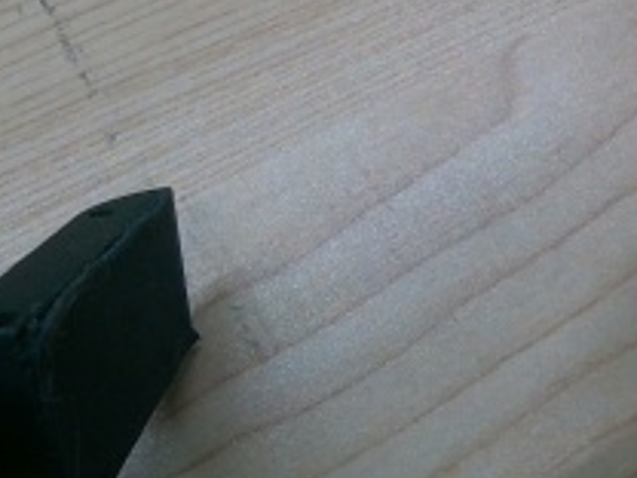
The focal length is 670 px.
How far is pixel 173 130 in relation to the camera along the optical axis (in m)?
0.121

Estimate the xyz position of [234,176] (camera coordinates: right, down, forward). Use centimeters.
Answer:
(-1.4, -1.1, 11.6)

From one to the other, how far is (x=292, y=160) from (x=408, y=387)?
1.73 inches

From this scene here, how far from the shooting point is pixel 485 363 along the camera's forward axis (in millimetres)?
98

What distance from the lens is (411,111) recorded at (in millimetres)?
118

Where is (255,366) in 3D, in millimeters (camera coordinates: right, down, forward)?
(-9, 19, 102)

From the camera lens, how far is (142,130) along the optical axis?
0.122 metres

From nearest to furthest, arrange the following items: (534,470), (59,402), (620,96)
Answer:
(59,402), (534,470), (620,96)

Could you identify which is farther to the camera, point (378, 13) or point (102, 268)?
point (378, 13)

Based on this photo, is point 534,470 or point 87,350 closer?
point 87,350

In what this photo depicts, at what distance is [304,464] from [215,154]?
0.054 m

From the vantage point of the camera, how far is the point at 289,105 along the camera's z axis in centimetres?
12.1

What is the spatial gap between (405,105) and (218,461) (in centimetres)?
6.7

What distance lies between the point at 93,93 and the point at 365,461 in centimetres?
8.1

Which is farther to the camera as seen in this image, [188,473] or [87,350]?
[188,473]

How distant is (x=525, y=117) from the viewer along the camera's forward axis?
115mm

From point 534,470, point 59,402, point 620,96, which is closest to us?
point 59,402

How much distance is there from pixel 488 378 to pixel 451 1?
0.074m

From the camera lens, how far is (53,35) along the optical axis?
0.133 meters

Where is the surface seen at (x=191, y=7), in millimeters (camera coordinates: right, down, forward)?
(-24, -44, 133)

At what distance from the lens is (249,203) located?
11.4 centimetres

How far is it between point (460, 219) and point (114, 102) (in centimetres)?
6.5

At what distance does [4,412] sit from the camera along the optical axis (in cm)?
6.4
